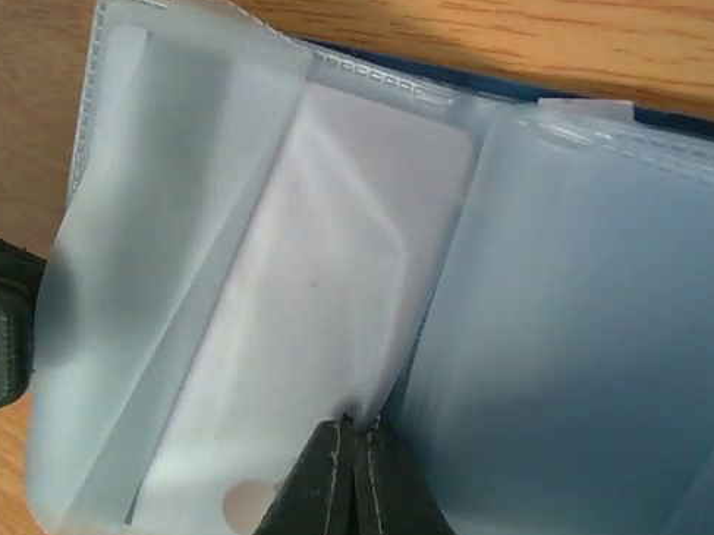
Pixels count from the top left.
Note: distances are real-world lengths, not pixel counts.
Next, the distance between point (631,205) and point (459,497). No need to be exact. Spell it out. five centimetres
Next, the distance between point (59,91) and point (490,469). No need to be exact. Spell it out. twelve centimetres
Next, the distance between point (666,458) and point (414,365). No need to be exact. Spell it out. three centimetres
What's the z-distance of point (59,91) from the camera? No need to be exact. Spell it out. thirteen centimetres
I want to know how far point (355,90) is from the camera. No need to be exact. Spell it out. eight centimetres
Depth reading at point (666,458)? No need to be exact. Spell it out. seven centimetres
